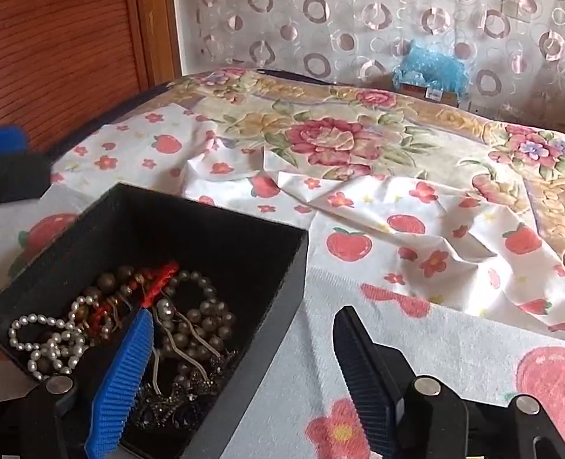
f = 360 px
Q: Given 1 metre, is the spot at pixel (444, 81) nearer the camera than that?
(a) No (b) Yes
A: a
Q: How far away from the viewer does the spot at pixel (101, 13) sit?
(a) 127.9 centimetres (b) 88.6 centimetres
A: b
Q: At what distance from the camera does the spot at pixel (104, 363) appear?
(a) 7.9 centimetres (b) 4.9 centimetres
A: a
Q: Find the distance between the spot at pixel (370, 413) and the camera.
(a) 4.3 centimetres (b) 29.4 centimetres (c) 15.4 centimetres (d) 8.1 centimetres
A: d
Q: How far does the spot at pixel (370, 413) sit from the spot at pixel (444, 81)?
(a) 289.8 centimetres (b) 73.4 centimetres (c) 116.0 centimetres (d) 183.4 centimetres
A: d
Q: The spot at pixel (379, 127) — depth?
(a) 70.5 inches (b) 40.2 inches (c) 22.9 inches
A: b
